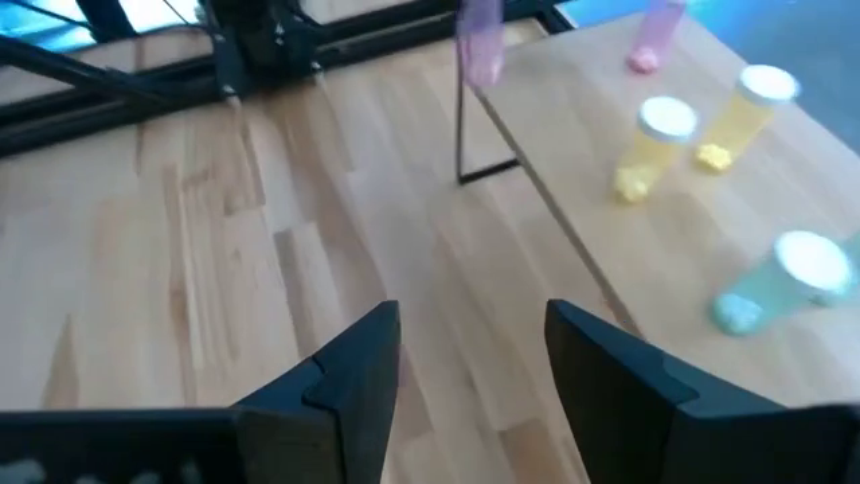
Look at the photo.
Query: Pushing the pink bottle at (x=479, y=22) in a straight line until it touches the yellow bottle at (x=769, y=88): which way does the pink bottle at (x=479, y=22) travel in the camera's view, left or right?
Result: right
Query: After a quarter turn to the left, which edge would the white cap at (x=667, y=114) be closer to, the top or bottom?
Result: top
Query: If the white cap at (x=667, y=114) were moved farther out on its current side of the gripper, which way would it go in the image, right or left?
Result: right
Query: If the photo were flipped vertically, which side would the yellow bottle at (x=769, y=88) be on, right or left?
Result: right
